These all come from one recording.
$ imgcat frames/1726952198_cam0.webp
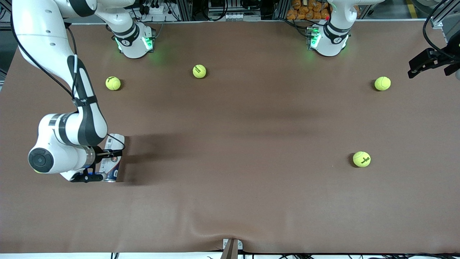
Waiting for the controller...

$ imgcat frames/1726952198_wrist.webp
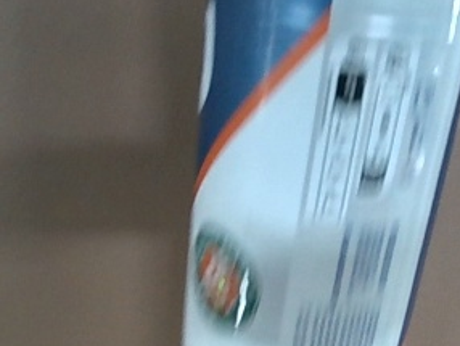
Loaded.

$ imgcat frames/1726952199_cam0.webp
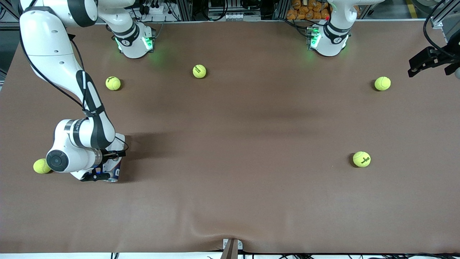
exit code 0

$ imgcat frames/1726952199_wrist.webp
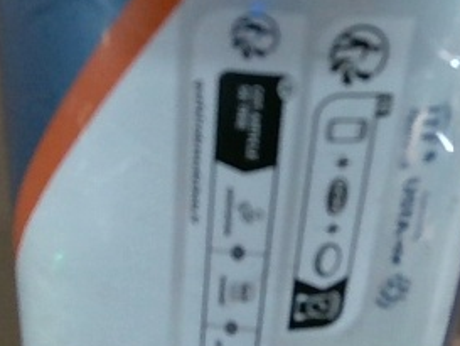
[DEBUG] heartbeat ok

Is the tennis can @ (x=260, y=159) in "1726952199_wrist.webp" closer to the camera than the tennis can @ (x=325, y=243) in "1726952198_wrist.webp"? Yes
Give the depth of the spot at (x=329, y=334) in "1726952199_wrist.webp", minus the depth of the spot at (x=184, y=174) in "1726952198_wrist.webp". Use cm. -14.4cm
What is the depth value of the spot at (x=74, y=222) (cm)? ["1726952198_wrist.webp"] 24.6cm
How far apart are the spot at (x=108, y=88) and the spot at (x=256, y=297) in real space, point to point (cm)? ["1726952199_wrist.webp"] 3.3cm
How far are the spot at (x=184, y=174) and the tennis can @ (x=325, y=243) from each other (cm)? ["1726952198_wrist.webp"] 8.7cm
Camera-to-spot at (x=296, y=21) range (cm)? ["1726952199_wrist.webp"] 7.1cm
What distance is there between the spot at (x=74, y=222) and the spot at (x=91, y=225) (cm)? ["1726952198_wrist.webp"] 0.6cm
